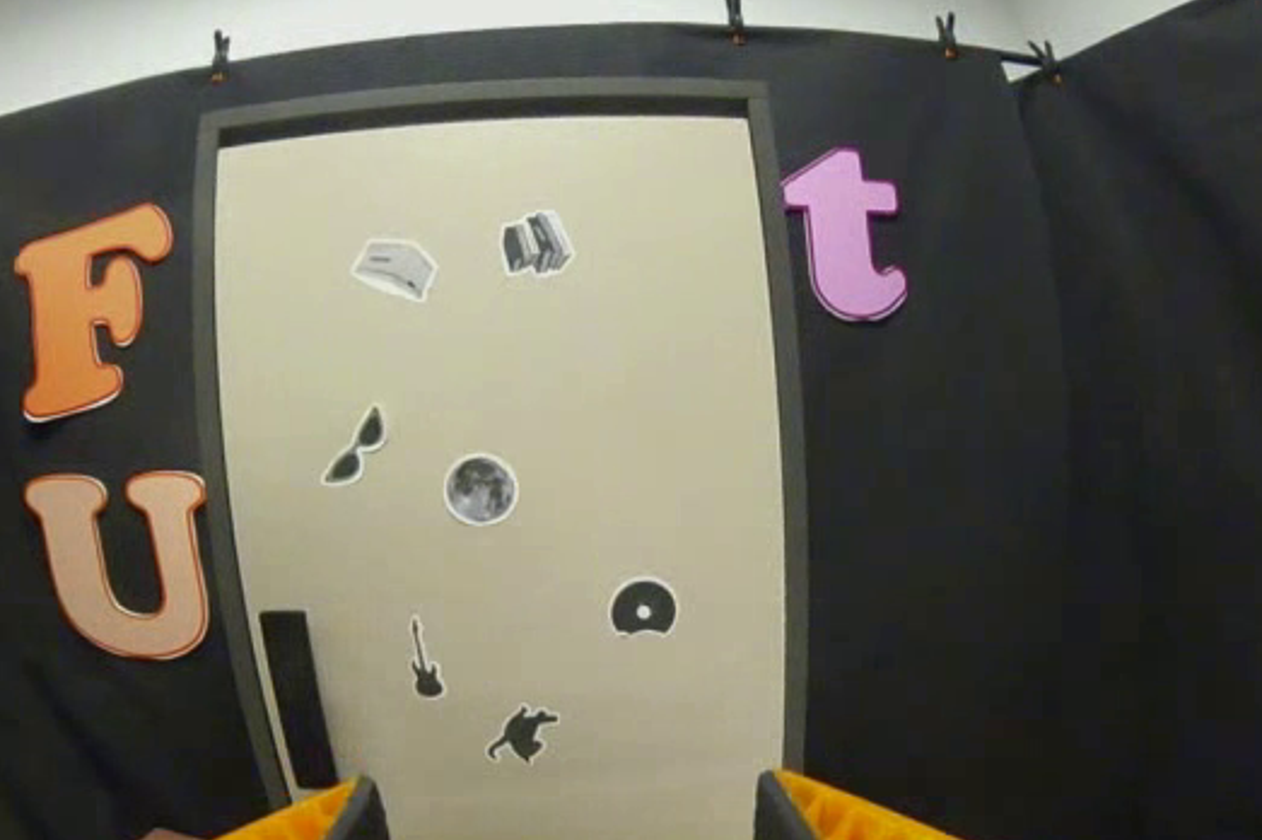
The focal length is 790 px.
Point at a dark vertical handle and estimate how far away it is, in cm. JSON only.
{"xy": [295, 696], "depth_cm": 51.8}
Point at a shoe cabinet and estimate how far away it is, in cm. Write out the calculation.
Position in the image: (505, 527)
Endpoints: (236, 564), (790, 534)
Apparent span = sqrt((790 - 236)**2 + (564 - 534)**2) = 555 px
Physical span ~ 38.9 cm
Depth = focal length * physical span / apparent span = 790 * 38.9 / 555 = 55.4 cm
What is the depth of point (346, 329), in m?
0.510
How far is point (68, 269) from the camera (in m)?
1.011
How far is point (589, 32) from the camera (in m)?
1.113
